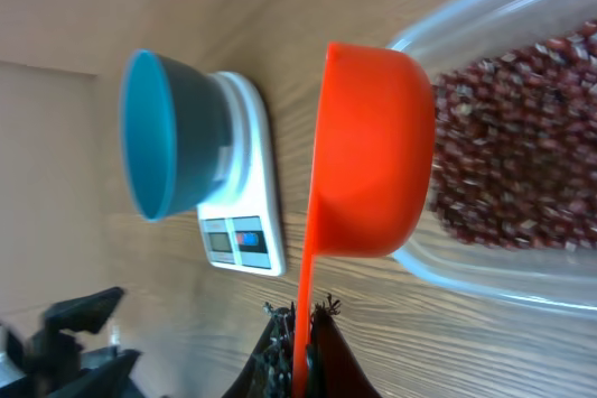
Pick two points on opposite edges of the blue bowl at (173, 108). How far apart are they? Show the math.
Physical size ≈ 13.8 cm
Edges: (169, 58), (182, 211)
Size in pixels = √((182 − 169)² + (211 − 58)²) = 154 px
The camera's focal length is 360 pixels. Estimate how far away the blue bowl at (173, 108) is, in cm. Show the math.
Distance = focal length × physical size ÷ size in pixels = 360 × 13.8 ÷ 154 = 32.3 cm
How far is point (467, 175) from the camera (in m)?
0.181
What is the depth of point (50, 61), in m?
0.867
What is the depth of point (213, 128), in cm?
32.7
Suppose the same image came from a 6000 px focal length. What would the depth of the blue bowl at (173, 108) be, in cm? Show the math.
Distance = focal length × physical size ÷ size in pixels = 6000 × 13.8 ÷ 154 = 537.7 cm
